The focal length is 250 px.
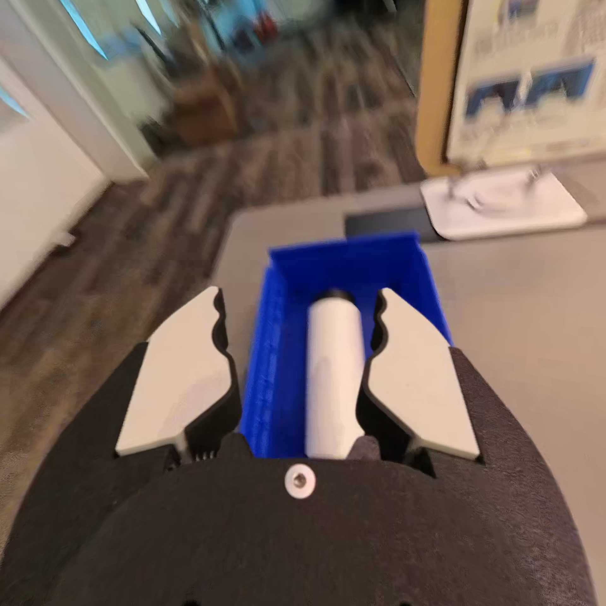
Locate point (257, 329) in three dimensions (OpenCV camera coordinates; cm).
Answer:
(-5.5, 3.2, 31.0)

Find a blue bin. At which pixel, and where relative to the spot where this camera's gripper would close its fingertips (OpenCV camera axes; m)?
(426, 282), offset (0.150, -0.017, 0.163)

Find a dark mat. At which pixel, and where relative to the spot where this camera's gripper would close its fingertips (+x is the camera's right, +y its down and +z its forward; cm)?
(387,223), offset (16.8, -15.0, 36.0)

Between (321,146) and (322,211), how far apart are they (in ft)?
6.631

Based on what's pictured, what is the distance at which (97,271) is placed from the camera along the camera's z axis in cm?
189.9

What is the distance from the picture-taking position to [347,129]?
227.8 cm

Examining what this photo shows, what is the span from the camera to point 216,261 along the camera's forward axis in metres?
1.665

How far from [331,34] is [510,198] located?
5.800 metres

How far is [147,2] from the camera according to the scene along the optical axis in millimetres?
3634

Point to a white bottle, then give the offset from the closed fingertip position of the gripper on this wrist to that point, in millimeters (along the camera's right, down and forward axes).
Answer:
[334, 370], offset (37, 86, 148)

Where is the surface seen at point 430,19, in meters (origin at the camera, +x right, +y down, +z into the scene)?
(0.139, -0.307, 0.275)

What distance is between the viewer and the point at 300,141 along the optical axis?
7.708 ft

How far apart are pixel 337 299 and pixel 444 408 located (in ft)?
0.923

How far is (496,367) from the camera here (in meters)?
0.324

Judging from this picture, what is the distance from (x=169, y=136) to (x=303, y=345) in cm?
387.6

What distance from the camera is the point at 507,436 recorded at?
0.062 metres

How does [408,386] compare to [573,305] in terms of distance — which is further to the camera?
[573,305]

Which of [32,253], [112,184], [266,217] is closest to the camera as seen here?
[266,217]

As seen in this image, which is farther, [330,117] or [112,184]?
[112,184]

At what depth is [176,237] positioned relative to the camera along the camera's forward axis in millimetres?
1921
